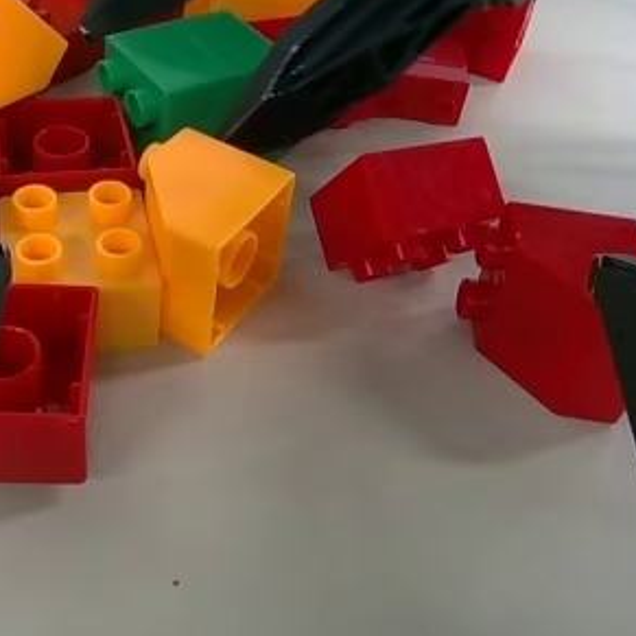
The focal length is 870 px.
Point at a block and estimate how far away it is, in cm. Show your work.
Position in the image: (197, 75)
Opposite edges: (106, 93), (261, 65)
Size in pixels = √((261 - 106)² + (93 - 65)²) = 158 px
True size ≈ 3.7 cm
Depth = focal length × true size / size in pixels = 870 × 3.7 / 158 = 20.4 cm
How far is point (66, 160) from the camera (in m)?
0.180
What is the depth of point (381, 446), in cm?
16.3
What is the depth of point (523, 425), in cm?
17.1
